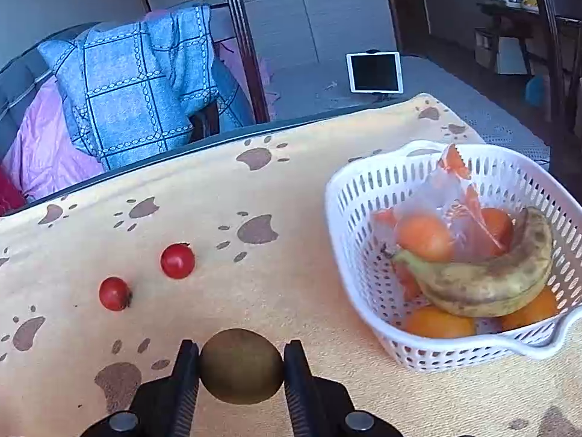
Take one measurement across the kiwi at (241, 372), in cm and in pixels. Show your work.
Physical size ≈ 2.5 cm
Edge pixels: (241, 328), (241, 404)
Size in pixels = 404 − 328 = 76 px
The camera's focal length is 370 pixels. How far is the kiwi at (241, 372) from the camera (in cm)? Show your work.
Depth = focal length × physical size ÷ size in pixels = 370 × 2.5 ÷ 76 = 12.2 cm
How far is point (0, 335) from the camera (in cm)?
33.0
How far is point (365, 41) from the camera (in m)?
3.029
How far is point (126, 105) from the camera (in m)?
0.670
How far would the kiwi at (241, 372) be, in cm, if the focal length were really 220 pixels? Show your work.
Depth = focal length × physical size ÷ size in pixels = 220 × 2.5 ÷ 76 = 7.2 cm
